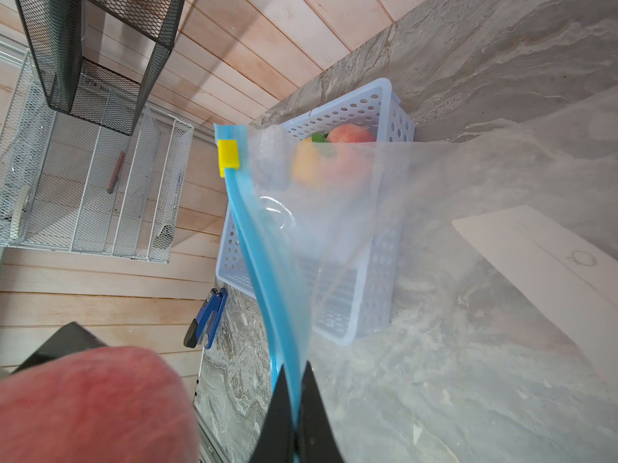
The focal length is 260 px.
Estimate the distance that separates pixel (144, 242) and the pale blue basket located at (363, 116).
a: 38.6 inches
b: 22.7 inches
b
Would pixel (481, 163) be farther from the viewpoint than the pale blue basket located at (363, 116)?
a: No
b: Yes
a
What's the z-distance of pixel (215, 17) from the camera?
a: 59.8 inches
b: 8.7 inches
c: 16.6 inches
d: 31.5 inches
c
Looking at this photo, what's the depth of pixel (144, 242)?
a: 24.4 inches
b: 46.8 inches
a
Hey, which is nearer the camera, pixel (204, 202) or pixel (478, 201)?
a: pixel (478, 201)
b: pixel (204, 202)
a
